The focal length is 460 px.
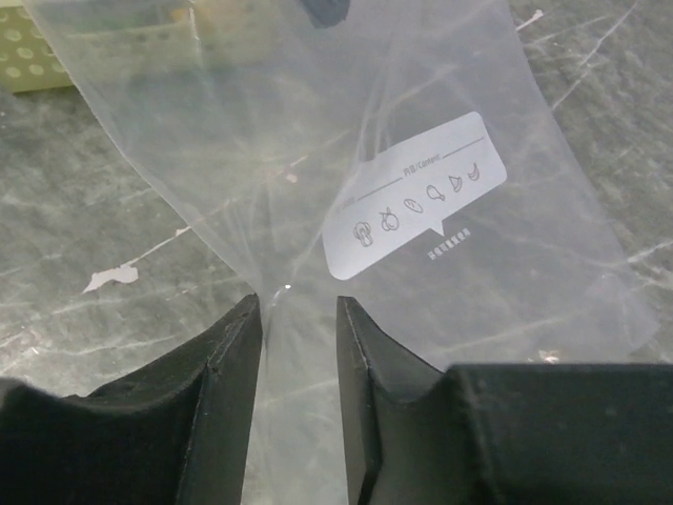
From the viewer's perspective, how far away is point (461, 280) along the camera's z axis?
30.8 cm

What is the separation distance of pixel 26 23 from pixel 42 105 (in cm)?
7.0

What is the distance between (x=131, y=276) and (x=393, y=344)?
22.6 centimetres

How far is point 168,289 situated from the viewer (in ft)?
0.915

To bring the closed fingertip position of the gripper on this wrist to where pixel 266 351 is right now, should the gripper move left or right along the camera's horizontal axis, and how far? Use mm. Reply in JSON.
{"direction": "left", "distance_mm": 30}

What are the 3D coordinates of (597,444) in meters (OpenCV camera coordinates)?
(0.018, 0.013, 0.032)

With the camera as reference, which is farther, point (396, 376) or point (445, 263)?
point (445, 263)

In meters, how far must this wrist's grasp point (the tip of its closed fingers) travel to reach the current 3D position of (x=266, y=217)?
0.164

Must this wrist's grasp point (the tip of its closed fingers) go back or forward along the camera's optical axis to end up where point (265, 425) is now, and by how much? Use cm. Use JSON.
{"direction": "forward", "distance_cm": 10.9}

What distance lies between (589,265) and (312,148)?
211mm

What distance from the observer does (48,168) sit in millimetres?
298

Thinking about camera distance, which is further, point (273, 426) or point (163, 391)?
point (273, 426)

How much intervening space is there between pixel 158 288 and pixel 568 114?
13.41 inches

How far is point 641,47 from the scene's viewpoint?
0.415 metres

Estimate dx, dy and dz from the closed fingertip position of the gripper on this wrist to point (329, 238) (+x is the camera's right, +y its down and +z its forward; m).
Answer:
(0.007, -0.028, 0.157)

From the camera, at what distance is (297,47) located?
0.360 meters

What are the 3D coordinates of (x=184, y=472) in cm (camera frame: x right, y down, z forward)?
(-2.3, 3.3, 6.7)

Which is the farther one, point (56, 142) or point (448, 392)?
point (56, 142)

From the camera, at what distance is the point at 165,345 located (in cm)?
26.7

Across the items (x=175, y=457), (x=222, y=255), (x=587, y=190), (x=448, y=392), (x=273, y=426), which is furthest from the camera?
(x=587, y=190)

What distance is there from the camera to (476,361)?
28.9 cm

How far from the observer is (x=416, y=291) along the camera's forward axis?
30.0cm

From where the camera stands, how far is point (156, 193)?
0.302 m

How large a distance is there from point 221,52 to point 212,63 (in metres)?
0.012

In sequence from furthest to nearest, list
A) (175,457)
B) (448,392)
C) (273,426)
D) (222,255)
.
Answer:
(222,255)
(273,426)
(175,457)
(448,392)

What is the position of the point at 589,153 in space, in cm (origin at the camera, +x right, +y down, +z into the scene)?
(19.7, -7.8, 36.2)
